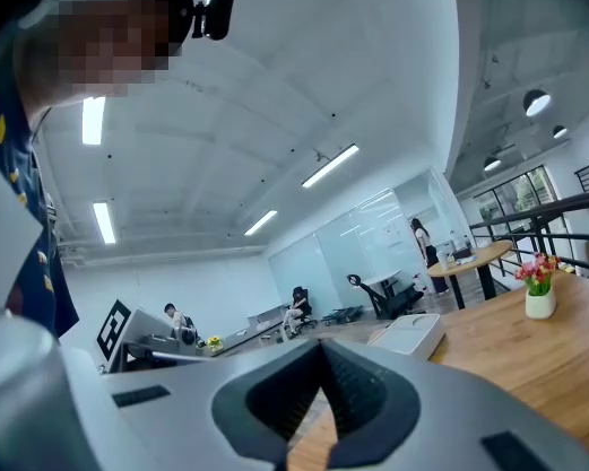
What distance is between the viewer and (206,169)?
3241mm

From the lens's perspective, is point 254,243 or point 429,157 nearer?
point 429,157

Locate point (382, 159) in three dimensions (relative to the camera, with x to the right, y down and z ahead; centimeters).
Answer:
(184.2, -168.5, 325.1)

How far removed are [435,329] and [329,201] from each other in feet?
12.82

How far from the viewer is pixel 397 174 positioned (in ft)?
10.06

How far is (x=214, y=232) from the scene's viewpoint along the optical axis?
14.894ft

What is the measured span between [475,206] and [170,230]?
868.5 centimetres

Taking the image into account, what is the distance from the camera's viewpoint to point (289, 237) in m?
4.93

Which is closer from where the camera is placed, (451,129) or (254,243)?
(451,129)

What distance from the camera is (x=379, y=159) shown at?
3299 millimetres

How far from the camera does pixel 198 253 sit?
419.1 centimetres

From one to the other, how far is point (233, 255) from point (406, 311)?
4721 mm

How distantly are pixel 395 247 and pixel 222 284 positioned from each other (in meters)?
4.50

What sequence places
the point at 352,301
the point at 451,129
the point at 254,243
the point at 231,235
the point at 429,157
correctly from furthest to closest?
1. the point at 254,243
2. the point at 231,235
3. the point at 352,301
4. the point at 429,157
5. the point at 451,129

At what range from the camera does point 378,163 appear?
10.902 ft

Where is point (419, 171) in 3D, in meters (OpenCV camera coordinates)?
(2.426, -1.355, 2.762)

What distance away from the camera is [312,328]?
3.89 m

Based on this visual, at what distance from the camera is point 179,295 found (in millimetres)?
3834

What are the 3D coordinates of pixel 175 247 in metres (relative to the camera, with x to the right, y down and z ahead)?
(-2.965, 0.250, 3.903)

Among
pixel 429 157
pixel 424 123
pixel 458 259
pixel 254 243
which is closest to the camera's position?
pixel 458 259

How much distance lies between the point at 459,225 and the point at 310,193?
349.2cm

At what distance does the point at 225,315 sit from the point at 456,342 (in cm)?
488.8

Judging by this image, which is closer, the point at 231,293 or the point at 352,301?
the point at 352,301
